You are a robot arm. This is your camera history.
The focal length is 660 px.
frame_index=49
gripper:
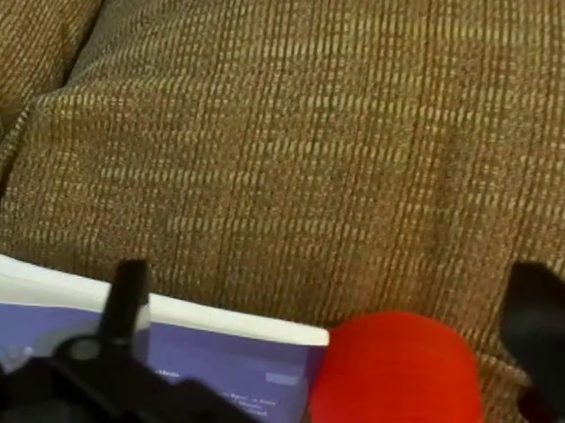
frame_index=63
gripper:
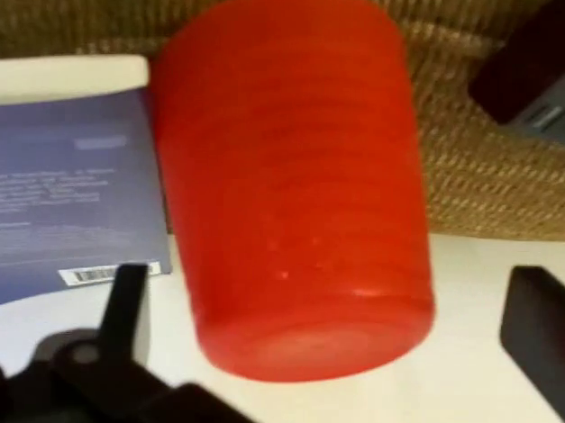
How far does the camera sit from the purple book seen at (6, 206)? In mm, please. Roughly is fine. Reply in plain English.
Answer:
The distance from the camera to the purple book seen at (6, 206) comes out to 213 mm.
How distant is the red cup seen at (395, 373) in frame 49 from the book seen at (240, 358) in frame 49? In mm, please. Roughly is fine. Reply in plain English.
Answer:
The distance of the book seen at (240, 358) in frame 49 from the red cup seen at (395, 373) in frame 49 is about 63 mm.
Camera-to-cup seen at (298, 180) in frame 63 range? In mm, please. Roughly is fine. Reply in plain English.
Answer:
The estimated depth of the cup seen at (298, 180) in frame 63 from the camera is 153 mm.
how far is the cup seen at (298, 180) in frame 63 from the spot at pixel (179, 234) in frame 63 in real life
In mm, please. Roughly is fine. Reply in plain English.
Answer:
The distance of the spot at pixel (179, 234) in frame 63 from the cup seen at (298, 180) in frame 63 is about 38 mm.
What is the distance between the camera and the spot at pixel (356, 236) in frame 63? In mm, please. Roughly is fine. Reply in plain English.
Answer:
Seen from the camera, the spot at pixel (356, 236) in frame 63 lies at a depth of 149 mm.
